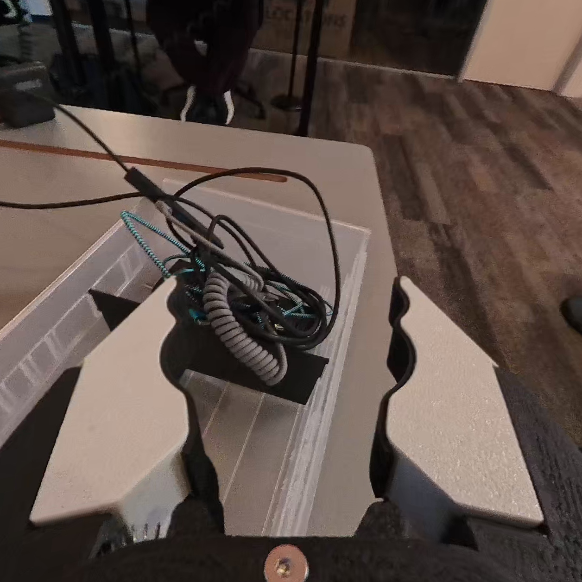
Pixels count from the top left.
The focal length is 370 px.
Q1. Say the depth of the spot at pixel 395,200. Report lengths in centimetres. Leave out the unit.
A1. 199.6

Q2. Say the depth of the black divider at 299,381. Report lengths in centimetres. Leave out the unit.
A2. 30.1

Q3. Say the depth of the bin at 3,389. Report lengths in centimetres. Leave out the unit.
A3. 23.7

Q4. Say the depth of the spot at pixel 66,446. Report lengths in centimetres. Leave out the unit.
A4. 6.9

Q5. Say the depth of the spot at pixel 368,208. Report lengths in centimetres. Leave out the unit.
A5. 57.5

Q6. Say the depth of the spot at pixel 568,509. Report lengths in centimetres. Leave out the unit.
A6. 5.9

